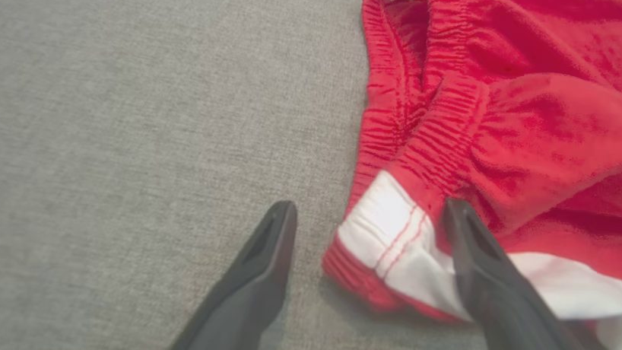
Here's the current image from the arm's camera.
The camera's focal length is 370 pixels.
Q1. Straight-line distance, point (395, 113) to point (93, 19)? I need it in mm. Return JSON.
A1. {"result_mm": 140}

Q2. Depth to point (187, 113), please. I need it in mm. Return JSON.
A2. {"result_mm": 147}

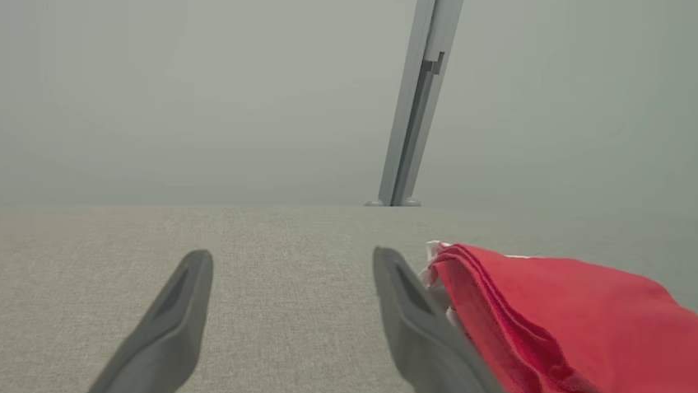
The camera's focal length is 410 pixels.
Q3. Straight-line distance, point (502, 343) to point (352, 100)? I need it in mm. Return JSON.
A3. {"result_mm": 502}

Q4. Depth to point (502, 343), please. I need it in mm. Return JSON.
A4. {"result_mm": 215}

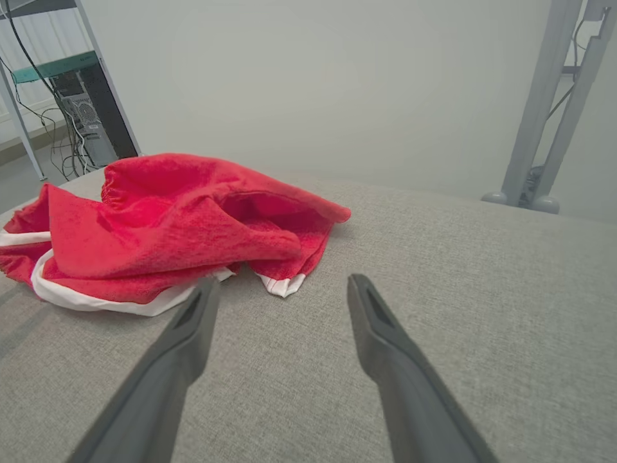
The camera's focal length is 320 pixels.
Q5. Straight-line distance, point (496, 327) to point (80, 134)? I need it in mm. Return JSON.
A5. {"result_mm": 1446}

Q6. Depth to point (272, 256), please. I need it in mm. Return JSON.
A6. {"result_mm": 220}

